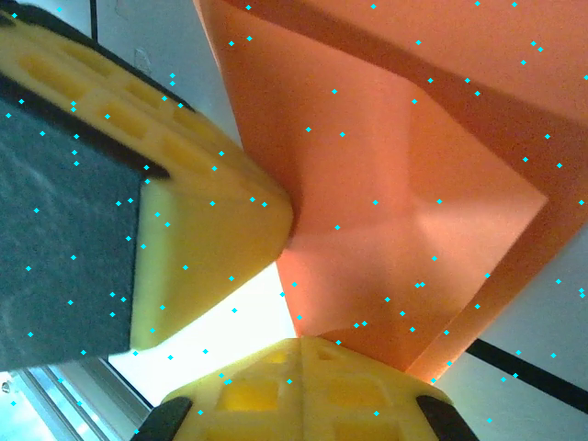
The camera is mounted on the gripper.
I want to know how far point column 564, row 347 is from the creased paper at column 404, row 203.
approx 3.5 cm
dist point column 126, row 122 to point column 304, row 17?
Close to 4.0 cm.
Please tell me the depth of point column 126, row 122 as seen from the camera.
Roughly 6.3 cm from the viewpoint.
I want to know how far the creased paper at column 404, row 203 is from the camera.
About 6.8 cm.
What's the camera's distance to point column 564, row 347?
Roughly 6.0 cm.
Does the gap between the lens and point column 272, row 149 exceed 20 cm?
No
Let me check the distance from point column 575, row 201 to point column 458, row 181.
1.6 cm or so.
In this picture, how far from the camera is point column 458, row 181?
It's about 6.2 cm away.
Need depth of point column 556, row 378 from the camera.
Approximately 6.2 cm.
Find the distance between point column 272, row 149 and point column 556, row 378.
Roughly 7.0 cm in a straight line.
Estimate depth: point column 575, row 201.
Around 5.3 cm.
